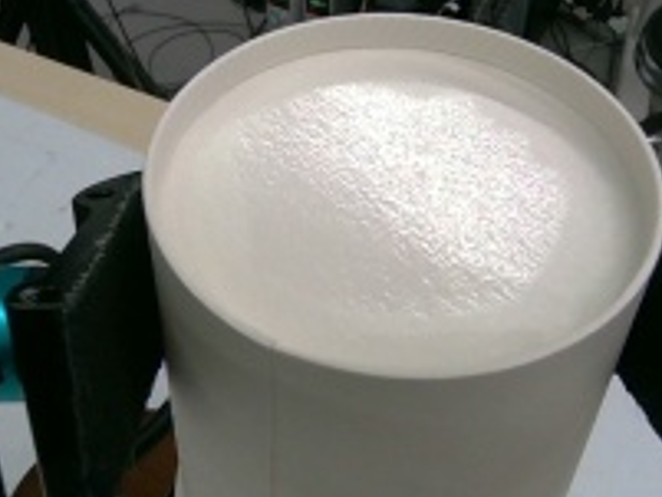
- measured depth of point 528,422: 7.7 centimetres.
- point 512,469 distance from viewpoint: 8.2 centimetres.
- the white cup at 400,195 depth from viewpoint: 8.8 centimetres.
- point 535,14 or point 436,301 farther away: Point 535,14.
